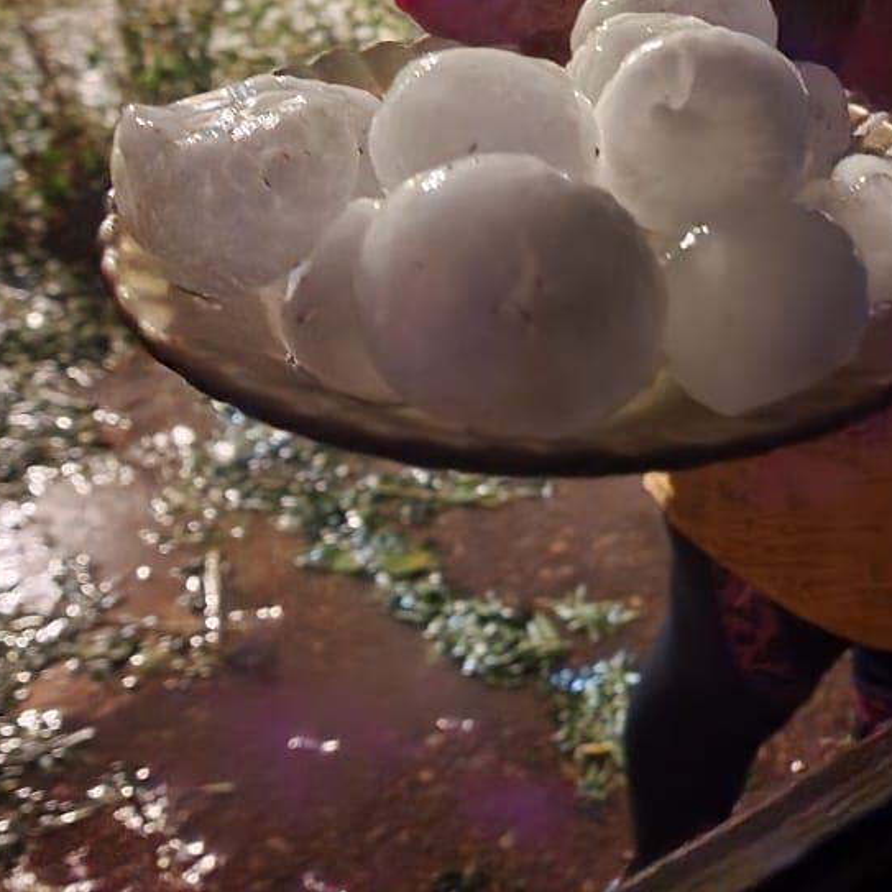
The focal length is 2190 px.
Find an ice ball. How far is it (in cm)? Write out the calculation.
Location: (510, 298)
Edges: (363, 239), (657, 360)
Span in the image = √((657 − 363)² + (360 − 239)²) = 318 px
Real span ≈ 8.1 cm
Distance = focal length × real span ÷ span in the image = 2190 × 8.1 ÷ 318 = 55.8 cm
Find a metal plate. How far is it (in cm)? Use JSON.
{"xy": [644, 421], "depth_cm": 56.5}
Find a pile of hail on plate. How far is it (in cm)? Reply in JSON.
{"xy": [547, 216], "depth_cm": 56.4}
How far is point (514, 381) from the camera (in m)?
0.554
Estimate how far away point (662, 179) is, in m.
0.596
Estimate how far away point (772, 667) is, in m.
0.770
